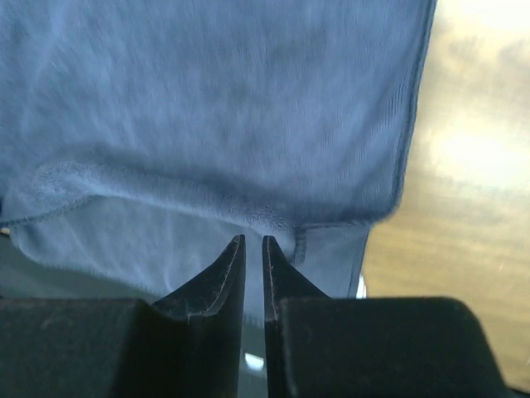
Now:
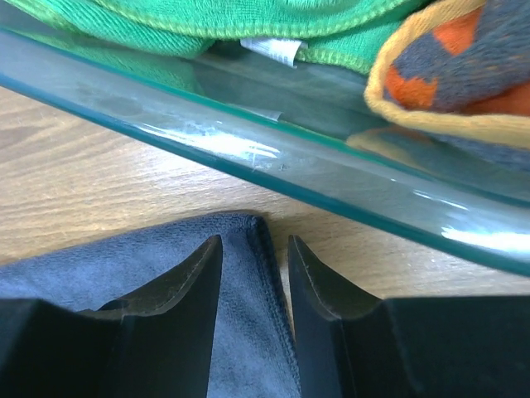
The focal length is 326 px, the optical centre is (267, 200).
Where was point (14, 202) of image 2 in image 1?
out of view
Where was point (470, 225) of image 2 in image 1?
out of view
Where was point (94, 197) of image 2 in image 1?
out of view
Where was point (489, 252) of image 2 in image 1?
out of view
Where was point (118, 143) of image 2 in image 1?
out of view
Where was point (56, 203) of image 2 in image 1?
out of view
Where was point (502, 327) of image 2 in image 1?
on the gripper
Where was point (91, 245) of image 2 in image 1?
out of view
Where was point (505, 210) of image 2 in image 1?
out of view
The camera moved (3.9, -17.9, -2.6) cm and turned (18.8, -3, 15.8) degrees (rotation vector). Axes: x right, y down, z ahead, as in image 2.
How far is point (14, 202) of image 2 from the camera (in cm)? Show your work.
In image 1: out of view, so can't triangulate
Depth ≈ 20.3 cm
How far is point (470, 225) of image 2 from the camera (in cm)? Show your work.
In image 1: out of view, so can't triangulate
Depth ≈ 6.3 cm
